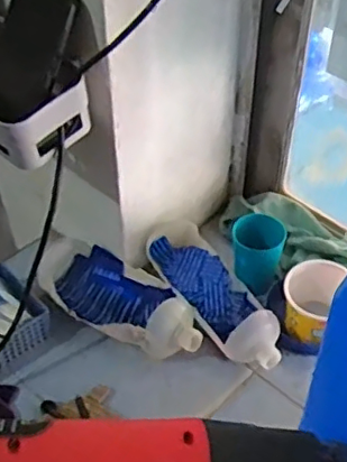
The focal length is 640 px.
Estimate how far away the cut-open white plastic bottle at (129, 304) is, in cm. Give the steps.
Edge pixels: (43, 259), (201, 344)
Real size ≈ 23.3 cm
Apparent size = sqrt((201 - 43)^2 + (344 - 259)^2) = 179 px
Depth = focal length * real size / apparent size = 640 * 23.3 / 179 = 83.3 cm
